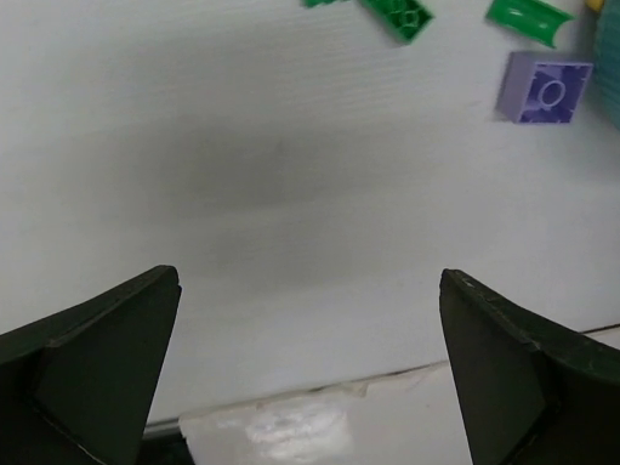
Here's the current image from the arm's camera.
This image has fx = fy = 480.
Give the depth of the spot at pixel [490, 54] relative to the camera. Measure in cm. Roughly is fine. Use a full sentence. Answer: From the lens, the spot at pixel [490, 54] is about 23 cm away.
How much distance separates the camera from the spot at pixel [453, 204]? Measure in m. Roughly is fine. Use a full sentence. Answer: The z-distance from the camera to the spot at pixel [453, 204] is 0.28 m.
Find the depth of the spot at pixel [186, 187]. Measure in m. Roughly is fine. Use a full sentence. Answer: Relative to the camera, the spot at pixel [186, 187] sits at a depth of 0.25 m.
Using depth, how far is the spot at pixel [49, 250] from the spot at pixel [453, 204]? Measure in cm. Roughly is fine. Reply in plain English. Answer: Straight-line distance, the spot at pixel [49, 250] to the spot at pixel [453, 204]: 23 cm.
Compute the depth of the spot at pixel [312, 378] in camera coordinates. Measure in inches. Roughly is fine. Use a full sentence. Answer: From the lens, the spot at pixel [312, 378] is about 14 in away.
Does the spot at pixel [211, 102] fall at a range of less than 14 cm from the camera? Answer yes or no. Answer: No
